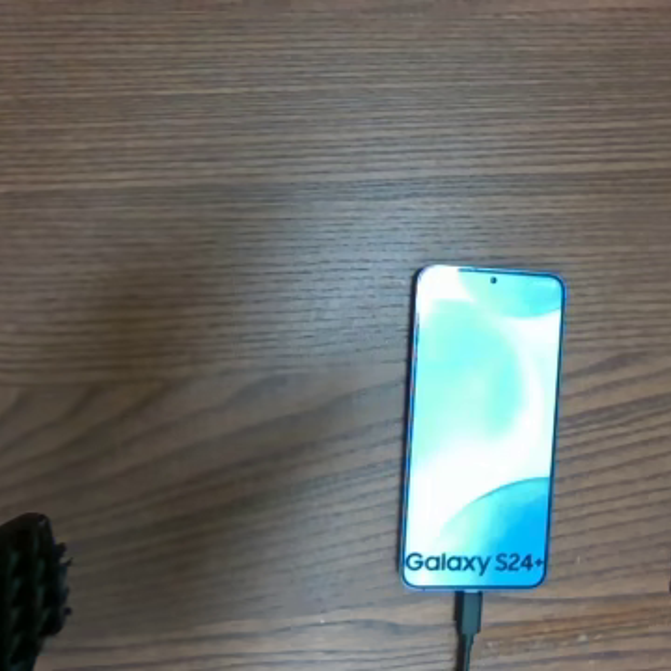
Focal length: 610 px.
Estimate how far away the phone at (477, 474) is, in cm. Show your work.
True size ~ 15.8 cm
Edge pixels: (470, 590), (492, 268)
Apparent size = sqrt((492 - 470)**2 + (590 - 268)**2) = 323 px
Depth = focal length * true size / apparent size = 610 * 15.8 / 323 = 29.8 cm
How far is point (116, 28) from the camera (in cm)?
27.6
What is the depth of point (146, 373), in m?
0.282
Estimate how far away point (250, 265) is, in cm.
28.7
